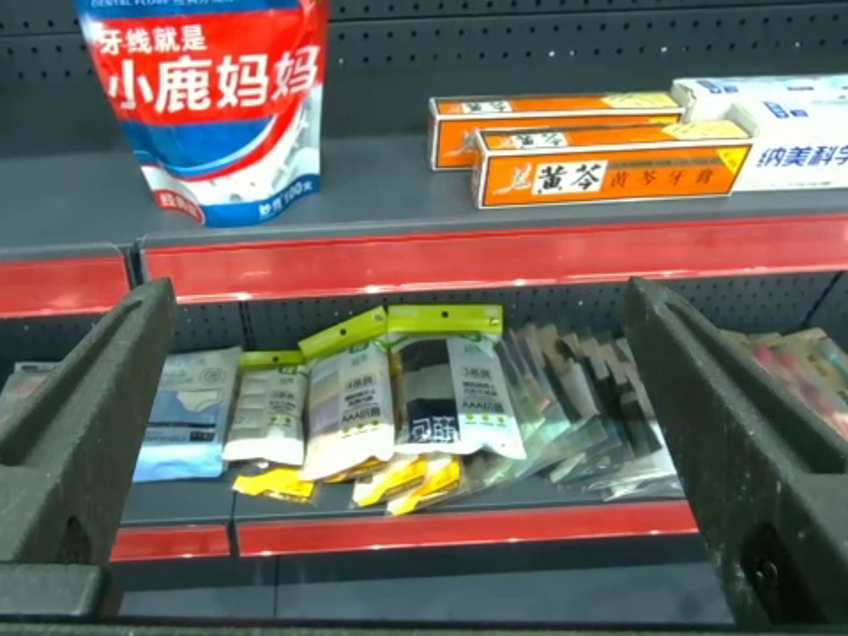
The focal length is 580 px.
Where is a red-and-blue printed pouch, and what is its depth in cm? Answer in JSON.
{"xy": [207, 98], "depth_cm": 35.4}
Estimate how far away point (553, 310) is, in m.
0.90
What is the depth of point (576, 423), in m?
0.78
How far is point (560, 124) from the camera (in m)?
0.43
